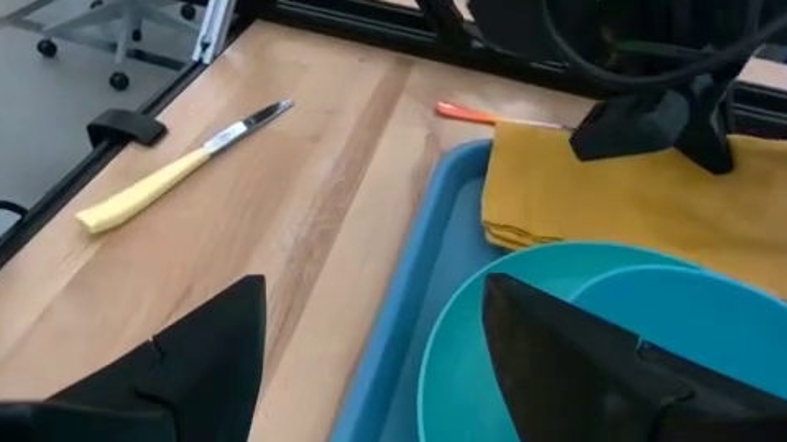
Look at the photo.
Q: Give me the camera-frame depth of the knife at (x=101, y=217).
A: about 0.344 meters
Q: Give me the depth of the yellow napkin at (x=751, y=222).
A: about 0.359 meters
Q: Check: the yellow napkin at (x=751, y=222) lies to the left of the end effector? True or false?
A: false
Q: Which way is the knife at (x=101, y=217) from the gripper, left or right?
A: left
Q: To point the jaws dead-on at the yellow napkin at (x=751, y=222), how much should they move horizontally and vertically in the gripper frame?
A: 0.282 meters right and 0.082 meters down
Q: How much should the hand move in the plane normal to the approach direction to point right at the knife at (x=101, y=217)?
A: 0.153 meters left and 0.073 meters down
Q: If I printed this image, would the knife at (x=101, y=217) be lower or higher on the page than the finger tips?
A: higher
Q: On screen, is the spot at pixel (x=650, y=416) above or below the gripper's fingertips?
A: below
